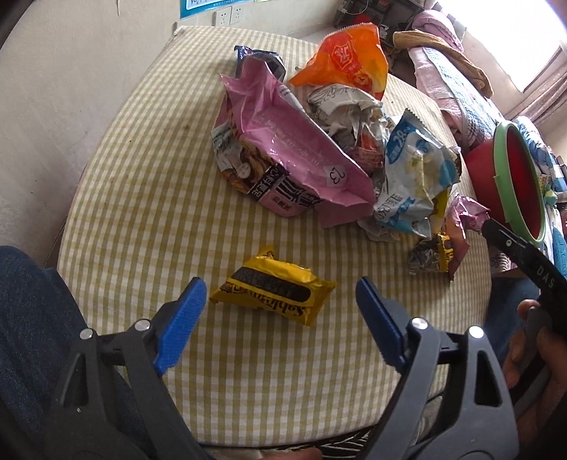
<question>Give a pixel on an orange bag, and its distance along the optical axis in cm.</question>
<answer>x=347, y=61, 15.8 centimetres</answer>
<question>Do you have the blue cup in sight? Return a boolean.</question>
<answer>false</answer>
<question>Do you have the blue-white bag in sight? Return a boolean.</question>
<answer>true</answer>
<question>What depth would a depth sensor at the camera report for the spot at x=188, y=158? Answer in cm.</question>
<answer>In this image, the depth of the spot at x=188, y=158 is roughly 16.5 centimetres.</answer>
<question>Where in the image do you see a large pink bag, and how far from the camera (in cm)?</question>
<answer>x=294, y=147, 13.9 centimetres</answer>
